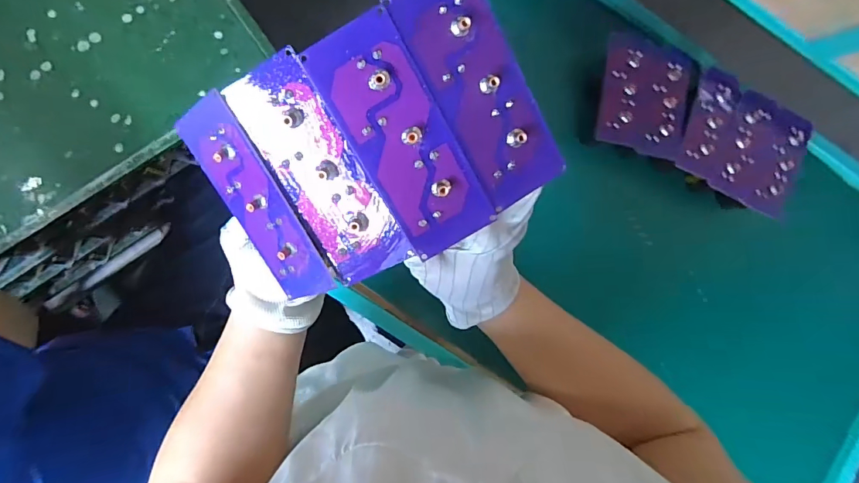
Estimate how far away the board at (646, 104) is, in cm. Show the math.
Endpoints: (665, 44), (639, 154)
Actual size ≈ 13.9 cm
Apparent size = √((665 − 639)² + (154 − 44)²) = 113 px
Focal length ≈ 440 px
Distance = focal length × actual size ÷ apparent size = 440 × 13.9 ÷ 113 = 54.1 cm
